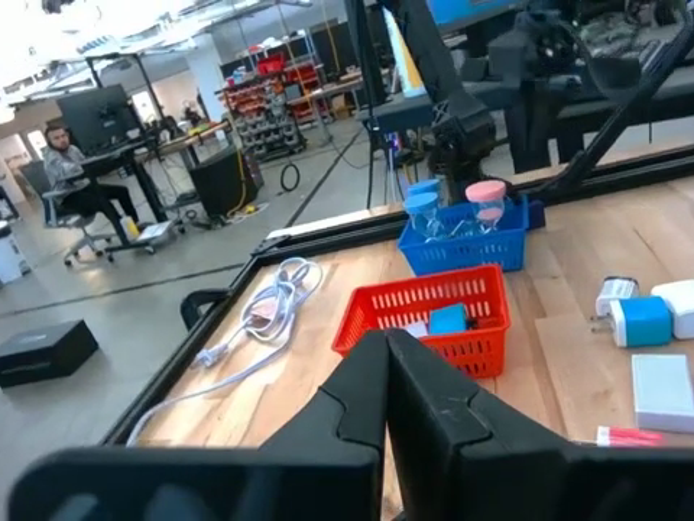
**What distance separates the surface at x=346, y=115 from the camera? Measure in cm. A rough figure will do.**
roughly 524 cm

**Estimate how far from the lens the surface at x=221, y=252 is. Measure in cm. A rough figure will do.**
roughly 366 cm

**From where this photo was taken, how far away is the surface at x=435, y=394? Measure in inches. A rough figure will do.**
roughly 3 in

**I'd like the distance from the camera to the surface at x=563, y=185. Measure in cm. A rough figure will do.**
roughly 66 cm

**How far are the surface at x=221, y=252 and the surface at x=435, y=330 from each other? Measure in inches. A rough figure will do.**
roughly 134 in

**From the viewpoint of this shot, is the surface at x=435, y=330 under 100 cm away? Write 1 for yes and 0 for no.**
1

